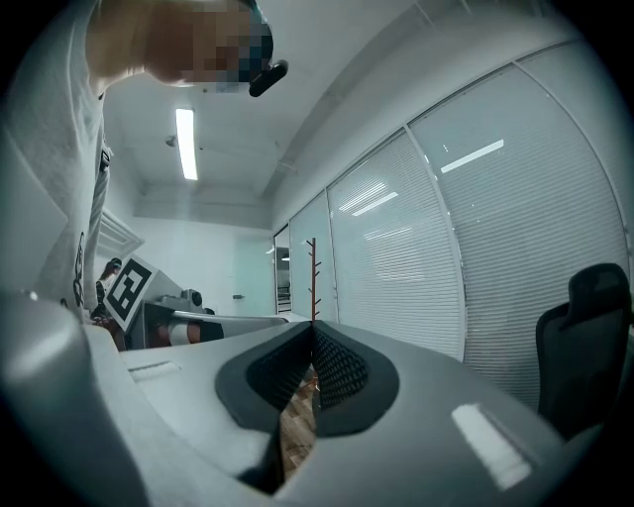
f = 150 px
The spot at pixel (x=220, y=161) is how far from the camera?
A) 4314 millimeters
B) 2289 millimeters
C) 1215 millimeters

B

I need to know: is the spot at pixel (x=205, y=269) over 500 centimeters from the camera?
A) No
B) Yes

A

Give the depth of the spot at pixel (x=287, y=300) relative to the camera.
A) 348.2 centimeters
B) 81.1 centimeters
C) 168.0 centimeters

A

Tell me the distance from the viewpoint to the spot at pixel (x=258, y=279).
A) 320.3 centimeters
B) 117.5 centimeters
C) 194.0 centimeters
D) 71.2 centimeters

A

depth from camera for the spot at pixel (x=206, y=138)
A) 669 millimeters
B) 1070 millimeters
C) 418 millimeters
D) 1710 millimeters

D

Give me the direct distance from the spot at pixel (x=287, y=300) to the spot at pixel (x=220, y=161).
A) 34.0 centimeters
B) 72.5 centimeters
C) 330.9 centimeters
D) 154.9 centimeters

C

